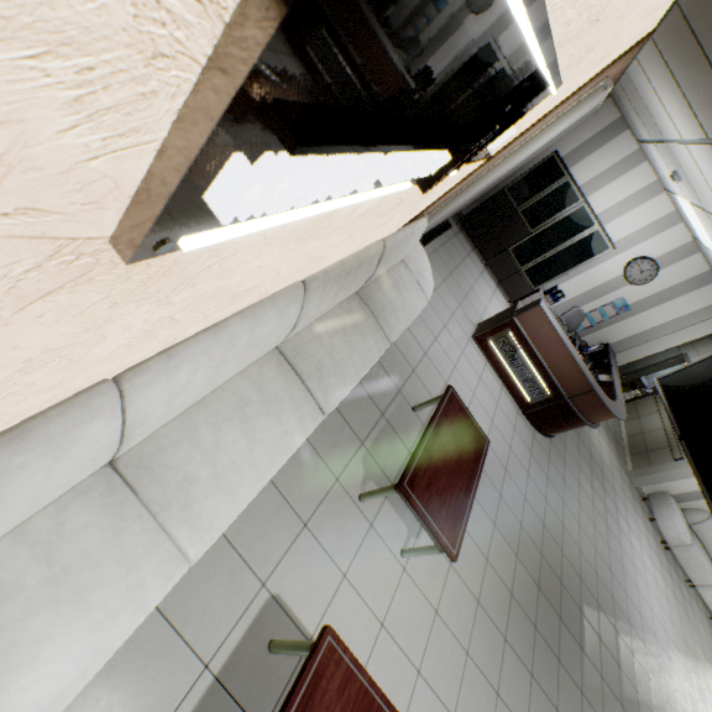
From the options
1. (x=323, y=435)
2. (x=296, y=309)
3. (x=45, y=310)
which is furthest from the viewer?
(x=323, y=435)

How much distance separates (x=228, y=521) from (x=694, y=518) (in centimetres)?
1193

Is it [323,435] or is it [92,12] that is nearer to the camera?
[92,12]

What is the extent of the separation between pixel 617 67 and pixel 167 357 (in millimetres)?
5087

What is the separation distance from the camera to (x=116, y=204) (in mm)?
633

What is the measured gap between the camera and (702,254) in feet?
24.1

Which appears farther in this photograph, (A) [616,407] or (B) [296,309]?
(A) [616,407]

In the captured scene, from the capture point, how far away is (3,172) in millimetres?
440

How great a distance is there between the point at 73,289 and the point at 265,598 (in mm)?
2402

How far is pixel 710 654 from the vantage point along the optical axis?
870 centimetres

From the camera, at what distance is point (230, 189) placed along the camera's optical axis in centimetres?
65

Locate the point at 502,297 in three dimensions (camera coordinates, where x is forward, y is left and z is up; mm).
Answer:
(8889, -3272, 1319)

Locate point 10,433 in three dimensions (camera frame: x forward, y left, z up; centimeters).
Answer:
(110, 97, -22)

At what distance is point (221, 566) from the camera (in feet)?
7.93

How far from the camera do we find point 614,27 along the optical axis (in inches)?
79.3

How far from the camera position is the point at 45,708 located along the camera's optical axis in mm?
1276

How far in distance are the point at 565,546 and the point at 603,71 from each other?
19.3 feet

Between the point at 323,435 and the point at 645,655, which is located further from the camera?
the point at 645,655

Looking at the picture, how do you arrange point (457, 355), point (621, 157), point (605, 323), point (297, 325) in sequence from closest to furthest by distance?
1. point (297, 325)
2. point (457, 355)
3. point (621, 157)
4. point (605, 323)

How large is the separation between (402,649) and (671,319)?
8.52 m

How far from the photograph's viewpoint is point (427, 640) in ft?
10.9

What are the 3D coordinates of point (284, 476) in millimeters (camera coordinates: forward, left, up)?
(2992, 539, -909)

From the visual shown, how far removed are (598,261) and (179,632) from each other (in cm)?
930
